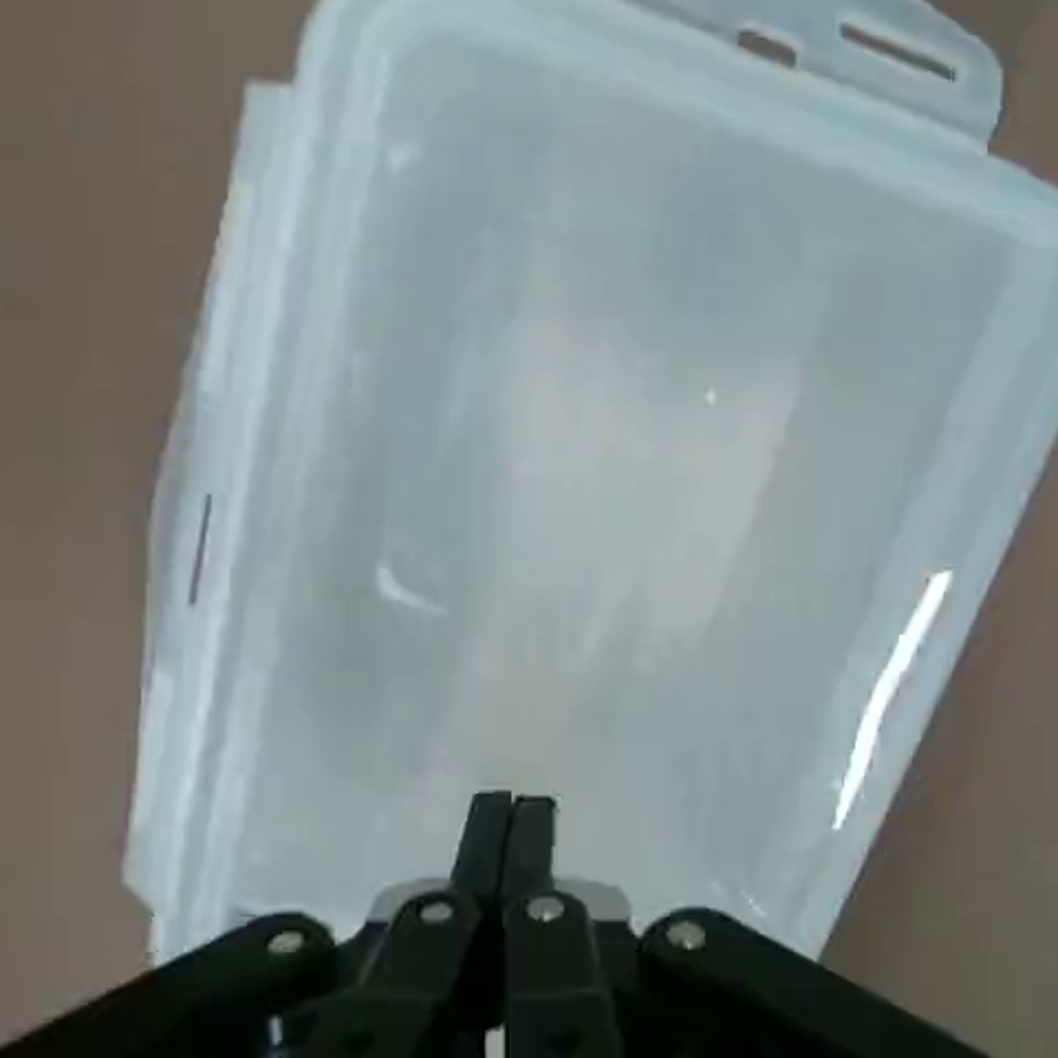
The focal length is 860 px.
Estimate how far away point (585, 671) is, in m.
0.296
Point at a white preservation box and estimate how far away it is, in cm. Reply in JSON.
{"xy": [635, 373], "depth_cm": 26.6}
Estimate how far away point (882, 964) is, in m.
0.356
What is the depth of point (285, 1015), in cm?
9.4
